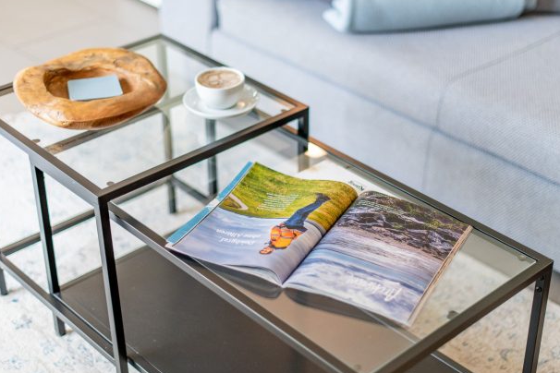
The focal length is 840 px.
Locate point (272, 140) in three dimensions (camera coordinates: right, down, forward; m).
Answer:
(-0.02, -0.09, 1.67)

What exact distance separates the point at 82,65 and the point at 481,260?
36.3 inches

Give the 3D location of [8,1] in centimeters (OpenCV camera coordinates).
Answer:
(-107, -73, 333)

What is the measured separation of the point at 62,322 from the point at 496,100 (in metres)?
1.06

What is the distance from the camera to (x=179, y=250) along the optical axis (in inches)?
52.0

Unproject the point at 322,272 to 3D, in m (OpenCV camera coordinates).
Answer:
(0.06, 0.13, 1.26)

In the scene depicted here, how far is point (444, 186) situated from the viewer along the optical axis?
6.74 ft

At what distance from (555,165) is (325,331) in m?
0.84

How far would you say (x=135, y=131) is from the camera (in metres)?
1.63

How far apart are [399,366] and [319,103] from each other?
1.24 m

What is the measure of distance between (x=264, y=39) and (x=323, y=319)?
128 cm

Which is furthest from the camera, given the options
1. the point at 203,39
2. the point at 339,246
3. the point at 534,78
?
the point at 203,39

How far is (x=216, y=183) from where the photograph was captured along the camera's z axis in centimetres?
176

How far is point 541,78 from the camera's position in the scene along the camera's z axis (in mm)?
1963

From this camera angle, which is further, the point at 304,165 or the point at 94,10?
the point at 94,10

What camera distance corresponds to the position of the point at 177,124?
1650 millimetres

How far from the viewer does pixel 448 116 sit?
1962mm

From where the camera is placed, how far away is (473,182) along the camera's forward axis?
6.53 ft

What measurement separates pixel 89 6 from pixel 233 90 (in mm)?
1841

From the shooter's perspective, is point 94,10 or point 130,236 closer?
point 130,236

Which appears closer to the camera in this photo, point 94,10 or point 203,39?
point 203,39

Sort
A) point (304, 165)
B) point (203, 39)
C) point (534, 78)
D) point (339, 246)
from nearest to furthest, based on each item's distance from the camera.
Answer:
point (339, 246), point (304, 165), point (534, 78), point (203, 39)

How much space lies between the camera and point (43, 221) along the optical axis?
5.33ft
